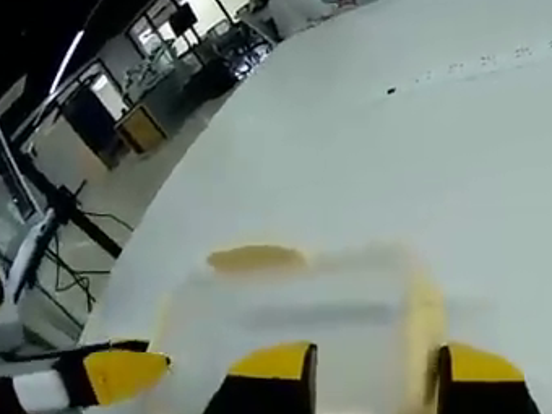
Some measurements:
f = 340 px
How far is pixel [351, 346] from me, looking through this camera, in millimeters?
173
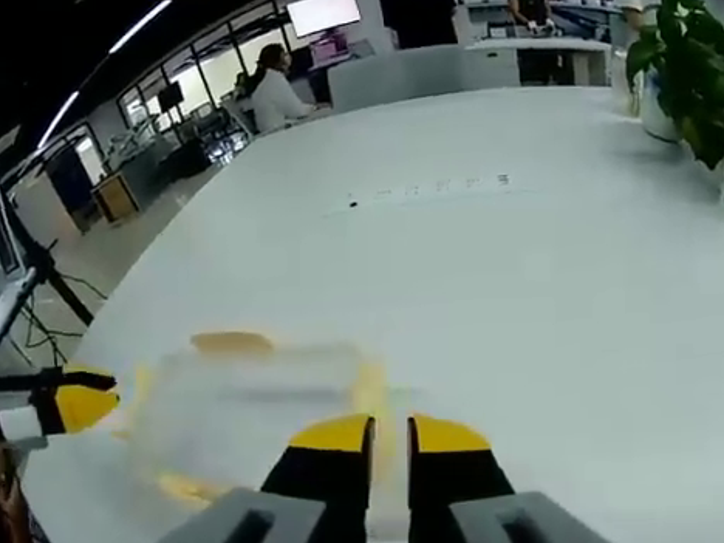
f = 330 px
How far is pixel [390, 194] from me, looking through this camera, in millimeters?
416
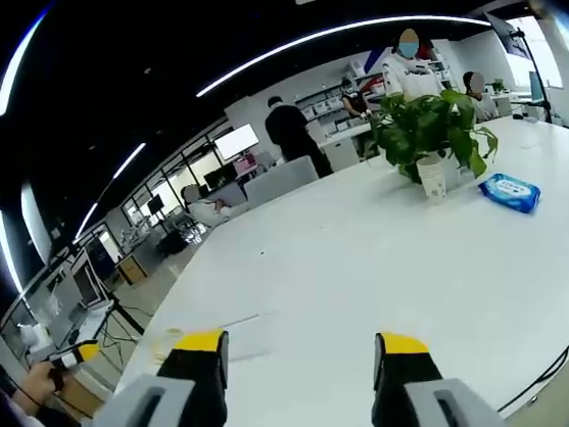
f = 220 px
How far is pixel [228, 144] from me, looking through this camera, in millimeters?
3038
